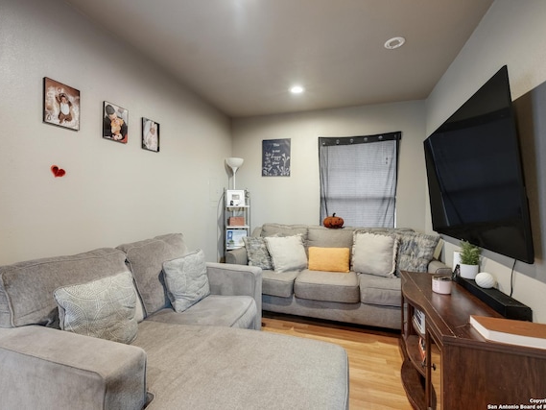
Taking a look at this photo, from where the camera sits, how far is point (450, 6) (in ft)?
5.60

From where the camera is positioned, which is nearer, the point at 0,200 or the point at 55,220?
the point at 0,200

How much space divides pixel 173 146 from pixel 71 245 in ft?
4.34

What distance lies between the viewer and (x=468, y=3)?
169 cm

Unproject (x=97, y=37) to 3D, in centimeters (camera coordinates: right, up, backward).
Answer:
(-126, 119, -181)

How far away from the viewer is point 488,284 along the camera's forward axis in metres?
1.60

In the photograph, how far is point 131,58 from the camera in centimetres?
210

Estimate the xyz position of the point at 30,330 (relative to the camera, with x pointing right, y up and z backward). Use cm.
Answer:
(-102, -53, -106)

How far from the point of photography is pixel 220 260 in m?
3.58

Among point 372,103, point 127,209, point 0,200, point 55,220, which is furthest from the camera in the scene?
point 372,103

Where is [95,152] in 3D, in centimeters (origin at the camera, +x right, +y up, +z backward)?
(-126, 37, -179)

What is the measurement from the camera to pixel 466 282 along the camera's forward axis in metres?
1.74

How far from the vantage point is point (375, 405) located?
161cm

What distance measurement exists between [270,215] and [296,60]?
6.87 feet

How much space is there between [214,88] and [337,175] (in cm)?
189

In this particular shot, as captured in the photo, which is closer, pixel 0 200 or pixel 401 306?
pixel 0 200

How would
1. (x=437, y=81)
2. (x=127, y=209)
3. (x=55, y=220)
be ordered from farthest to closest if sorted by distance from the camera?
(x=437, y=81), (x=127, y=209), (x=55, y=220)

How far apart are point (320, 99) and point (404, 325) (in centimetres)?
255

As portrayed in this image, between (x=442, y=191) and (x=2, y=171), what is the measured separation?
2909mm

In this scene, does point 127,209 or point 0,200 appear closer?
point 0,200

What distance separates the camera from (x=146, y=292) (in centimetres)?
172

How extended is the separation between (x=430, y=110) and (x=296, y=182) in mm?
1790

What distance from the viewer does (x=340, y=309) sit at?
2548 mm
